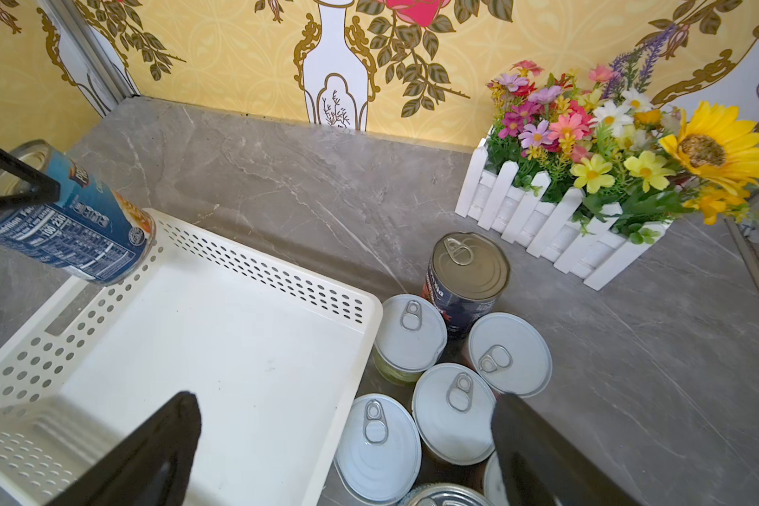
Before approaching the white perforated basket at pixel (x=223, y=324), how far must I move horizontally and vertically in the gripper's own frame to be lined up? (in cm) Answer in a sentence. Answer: It's 14.9 cm left and 18.7 cm down in the gripper's frame.
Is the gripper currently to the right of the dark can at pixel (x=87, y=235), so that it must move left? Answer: Yes.
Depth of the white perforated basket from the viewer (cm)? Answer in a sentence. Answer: As far as I can tell, the white perforated basket is 39.5 cm from the camera.
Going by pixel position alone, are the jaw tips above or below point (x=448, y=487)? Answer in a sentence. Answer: In the image, the jaw tips are above point (x=448, y=487).
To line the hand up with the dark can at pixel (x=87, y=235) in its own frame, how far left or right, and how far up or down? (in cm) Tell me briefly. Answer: It's 21.9 cm left and 3.5 cm down.
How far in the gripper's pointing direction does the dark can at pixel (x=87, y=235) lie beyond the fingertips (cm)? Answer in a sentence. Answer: The approach-axis offset between the TCP and the dark can at pixel (x=87, y=235) is 17.4 cm.
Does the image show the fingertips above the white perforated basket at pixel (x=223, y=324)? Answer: No.
